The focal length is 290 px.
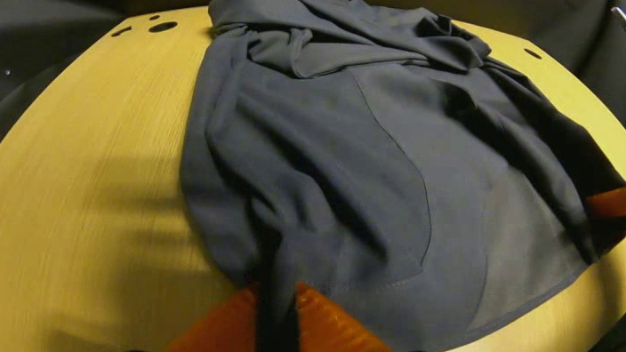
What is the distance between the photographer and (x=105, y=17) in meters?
0.42

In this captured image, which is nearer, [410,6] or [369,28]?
[369,28]

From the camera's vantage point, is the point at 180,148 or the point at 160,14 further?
the point at 160,14

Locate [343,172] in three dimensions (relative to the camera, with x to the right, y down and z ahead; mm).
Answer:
(21, -3, 193)

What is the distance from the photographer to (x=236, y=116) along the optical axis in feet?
0.75

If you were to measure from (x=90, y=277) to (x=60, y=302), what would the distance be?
0.118ft

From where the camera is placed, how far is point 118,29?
413 millimetres

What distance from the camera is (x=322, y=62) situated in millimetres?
278

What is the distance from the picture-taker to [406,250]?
0.523 feet

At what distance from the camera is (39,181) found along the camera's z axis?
0.17 m

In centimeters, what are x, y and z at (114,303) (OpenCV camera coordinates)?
(-11.8, 9.2, 12.6)

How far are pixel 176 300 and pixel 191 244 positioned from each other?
0.140ft

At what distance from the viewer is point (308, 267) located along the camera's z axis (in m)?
0.15

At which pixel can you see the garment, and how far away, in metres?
(369,151), 0.212 metres

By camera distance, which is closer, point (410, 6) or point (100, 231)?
point (100, 231)

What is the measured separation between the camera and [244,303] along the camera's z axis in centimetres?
11.8

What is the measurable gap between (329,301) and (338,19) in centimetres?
34.9

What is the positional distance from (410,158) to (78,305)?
0.27 metres
